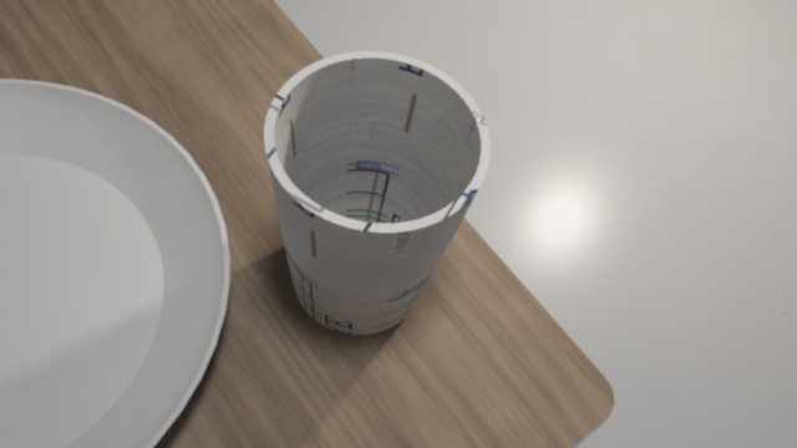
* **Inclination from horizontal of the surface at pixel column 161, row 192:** 31°
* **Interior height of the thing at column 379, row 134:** 13.2 centimeters
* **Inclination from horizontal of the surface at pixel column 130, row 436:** 34°
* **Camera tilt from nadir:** 32°
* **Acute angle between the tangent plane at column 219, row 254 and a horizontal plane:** 44°
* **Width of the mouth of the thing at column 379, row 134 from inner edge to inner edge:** 9.0 centimeters
